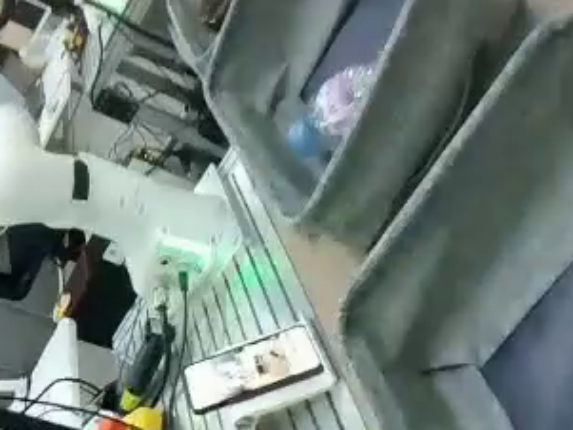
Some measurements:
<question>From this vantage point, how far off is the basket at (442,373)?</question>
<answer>39.0 cm</answer>
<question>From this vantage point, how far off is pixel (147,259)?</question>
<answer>99.8 cm</answer>
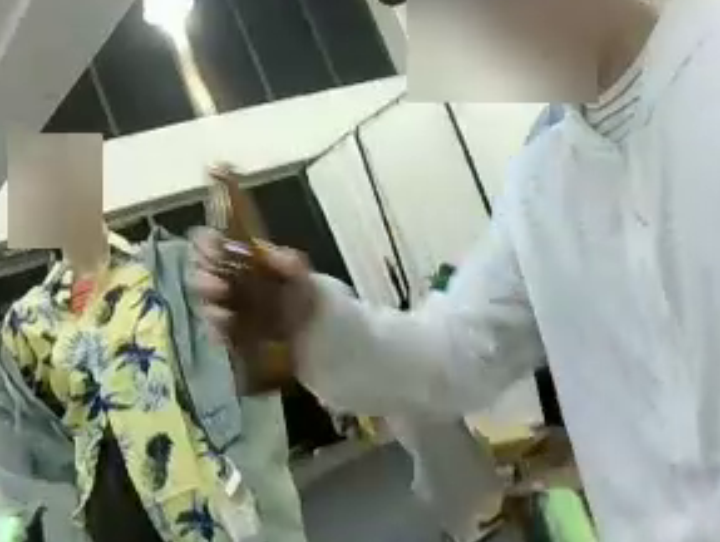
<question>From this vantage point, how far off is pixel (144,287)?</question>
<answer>153.1 cm</answer>
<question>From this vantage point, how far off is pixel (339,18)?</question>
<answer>568.0 cm</answer>
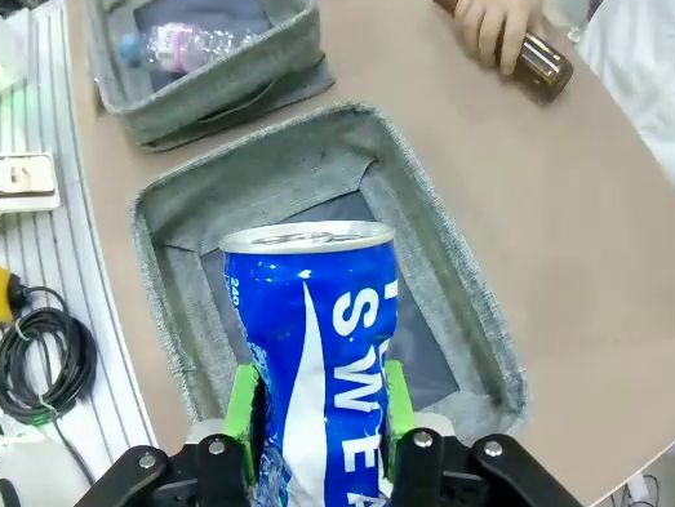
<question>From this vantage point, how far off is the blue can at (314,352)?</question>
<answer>11.6 cm</answer>
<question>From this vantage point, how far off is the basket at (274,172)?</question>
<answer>41.1 cm</answer>
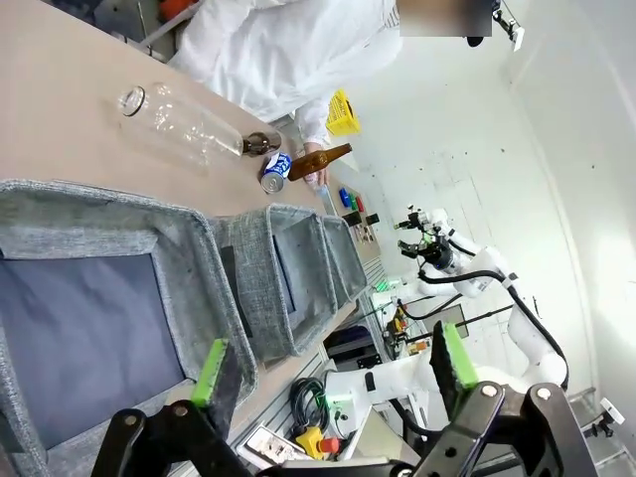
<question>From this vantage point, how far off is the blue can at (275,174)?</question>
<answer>79.0 cm</answer>
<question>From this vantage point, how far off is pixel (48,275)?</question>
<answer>25.6 cm</answer>
